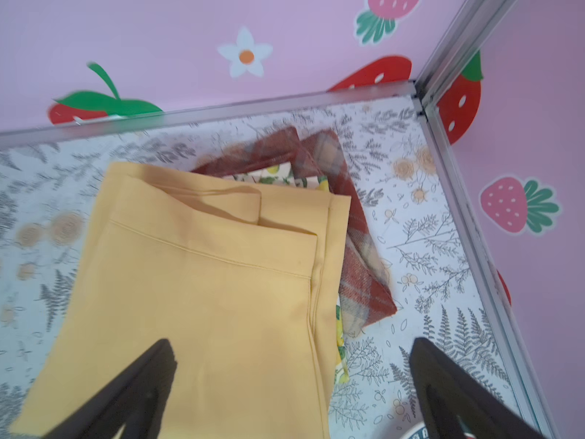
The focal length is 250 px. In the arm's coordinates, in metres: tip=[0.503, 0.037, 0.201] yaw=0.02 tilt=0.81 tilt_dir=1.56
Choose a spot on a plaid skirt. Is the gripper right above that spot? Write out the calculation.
Plaid skirt: pixel (359, 273)
Where the gripper would land: (285, 327)
Offset right in the image: about 0.080 m
Offset up in the image: about 0.046 m
Image right, in the arm's axes = (cos(yaw), sin(yaw)) = (cos(0.02), sin(0.02)) = (1.000, 0.020)
Image up, in the arm's axes = (-sin(yaw), cos(yaw)) = (-0.020, 1.000)
Move = offset right * image right + offset up * image up = 0.080 * (1.000, 0.020) + 0.046 * (-0.020, 1.000) = (0.079, 0.048) m
New position = tip + move = (0.503, 0.037) + (0.079, 0.048) = (0.582, 0.085) m
Distance to move = sqrt(0.079^2 + 0.048^2) = 0.092 m
Lined up (within 0.02 m)? 0.092 >= 0.02, so no
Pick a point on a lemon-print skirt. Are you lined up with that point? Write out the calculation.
Lemon-print skirt: pixel (340, 353)
Where the gripper would land: (285, 327)
Offset right in the image: about 0.054 m
Offset up in the image: about -0.024 m
Image right, in the arm's axes = (cos(yaw), sin(yaw)) = (cos(0.02), sin(0.02)) = (1.000, 0.020)
Image up, in the arm's axes = (-sin(yaw), cos(yaw)) = (-0.020, 1.000)
Move = offset right * image right + offset up * image up = 0.054 * (1.000, 0.020) + (-0.024) * (-0.020, 1.000) = (0.054, -0.023) m
New position = tip + move = (0.503, 0.037) + (0.054, -0.023) = (0.557, 0.014) m
Distance to move = sqrt(0.054^2 + (-0.023)^2) = 0.059 m
Lined up (within 0.02 m)? 0.059 >= 0.02, so no
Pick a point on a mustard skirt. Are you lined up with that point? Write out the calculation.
Mustard skirt: pixel (212, 285)
Where the gripper would land: (285, 327)
Offset right in the image: about -0.066 m
Offset up in the image: about 0.034 m
Image right, in the arm's axes = (cos(yaw), sin(yaw)) = (cos(0.02), sin(0.02)) = (1.000, 0.020)
Image up, in the arm's axes = (-sin(yaw), cos(yaw)) = (-0.020, 1.000)
Move = offset right * image right + offset up * image up = -0.066 * (1.000, 0.020) + 0.034 * (-0.020, 1.000) = (-0.067, 0.033) m
New position = tip + move = (0.503, 0.037) + (-0.067, 0.033) = (0.436, 0.070) m
Distance to move = sqrt((-0.067)^2 + 0.033^2) = 0.075 m
Lined up (within 0.02 m)? 0.075 >= 0.02, so no
